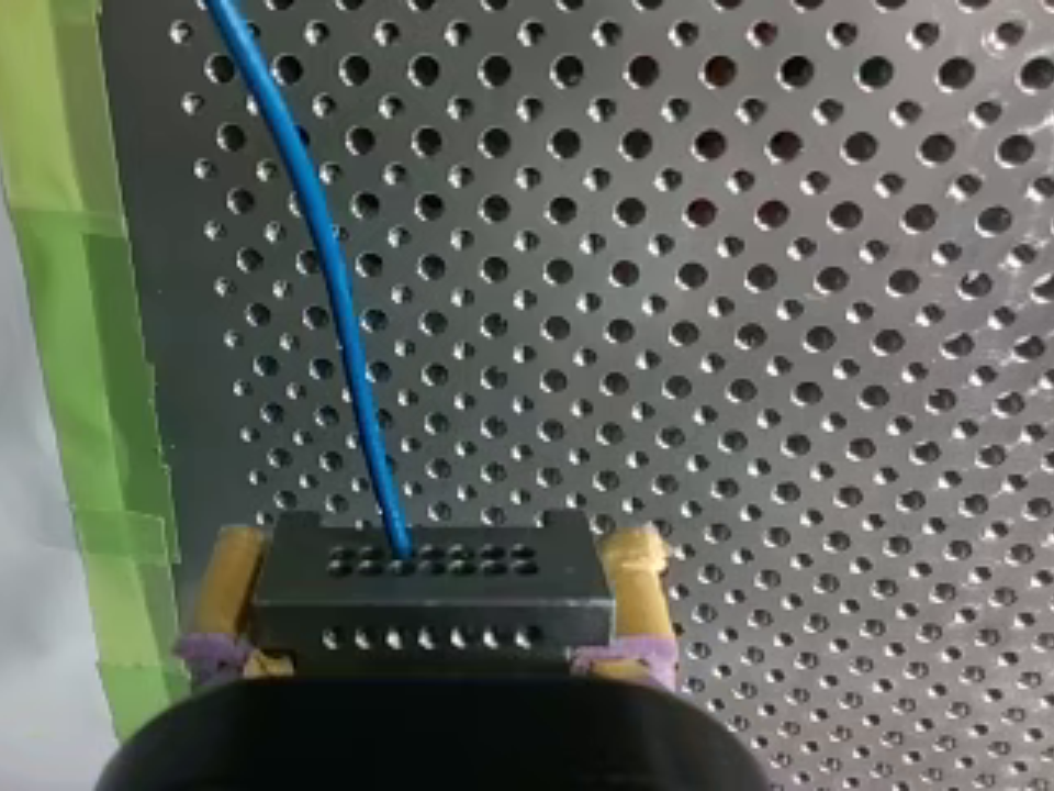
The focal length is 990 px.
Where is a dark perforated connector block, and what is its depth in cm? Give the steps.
Pixel: (499, 601)
Endpoints: (254, 595), (607, 590)
Size in pixels = √((607 - 254)² + (595 - 590)²) = 353 px
Actual size ≈ 4.0 cm
Depth = focal length · actual size / size in pixels = 990 · 4.0 / 353 = 11.2 cm
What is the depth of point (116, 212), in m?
0.320
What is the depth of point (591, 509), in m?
0.358
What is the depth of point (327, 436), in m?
0.357
